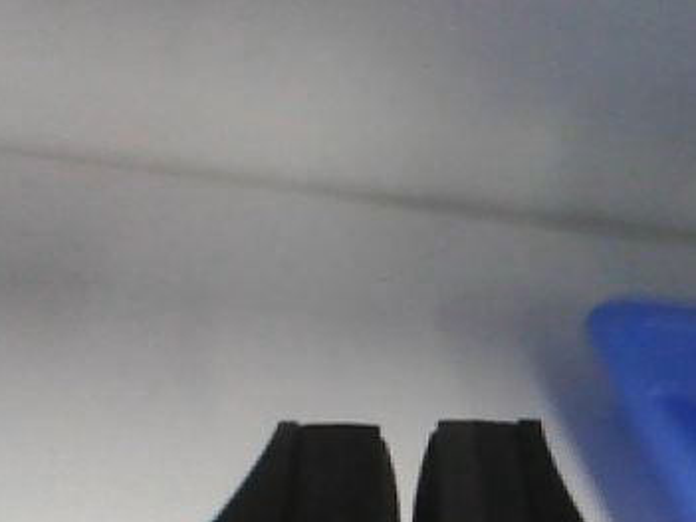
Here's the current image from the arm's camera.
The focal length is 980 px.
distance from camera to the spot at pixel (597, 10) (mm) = 491
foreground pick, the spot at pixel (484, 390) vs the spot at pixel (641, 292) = spot at pixel (484, 390)
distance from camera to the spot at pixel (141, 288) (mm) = 404
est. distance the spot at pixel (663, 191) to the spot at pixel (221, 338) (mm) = 289
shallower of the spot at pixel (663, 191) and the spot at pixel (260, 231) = spot at pixel (260, 231)
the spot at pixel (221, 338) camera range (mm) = 383
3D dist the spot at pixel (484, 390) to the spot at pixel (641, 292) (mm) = 145
